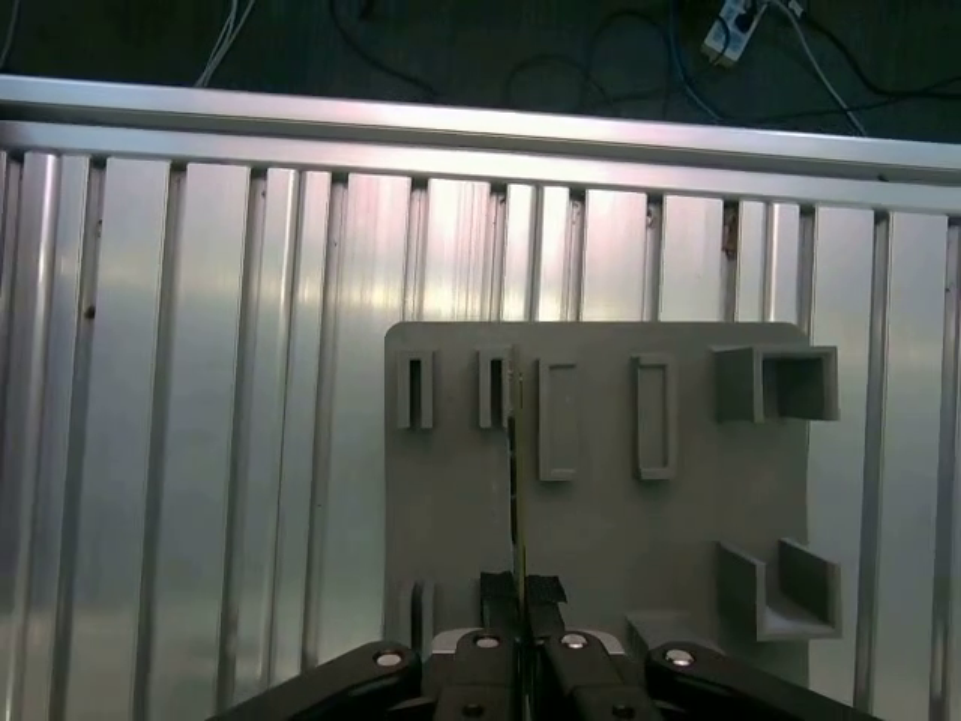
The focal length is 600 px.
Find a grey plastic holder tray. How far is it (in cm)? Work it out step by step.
Position in the image: (662, 431)
Endpoints: (388, 501), (805, 501)
Size in the image = 805 - 388 = 417 px
Actual size ≈ 20.5 cm
Distance from the camera = focal length × actual size / size in the image = 600 × 20.5 / 417 = 29.5 cm
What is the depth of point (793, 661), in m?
0.290
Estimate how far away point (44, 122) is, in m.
0.292
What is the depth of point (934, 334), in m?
0.304
